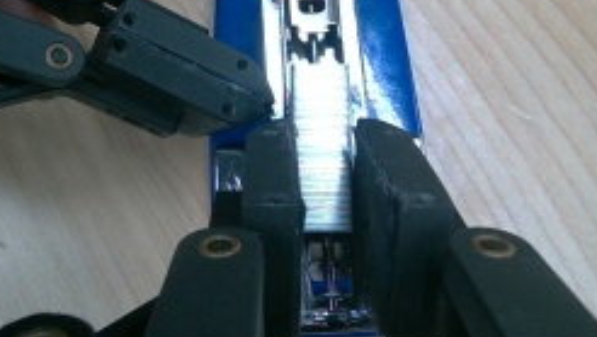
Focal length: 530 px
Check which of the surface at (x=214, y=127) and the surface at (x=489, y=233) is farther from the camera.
the surface at (x=214, y=127)
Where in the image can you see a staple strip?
(x=323, y=149)
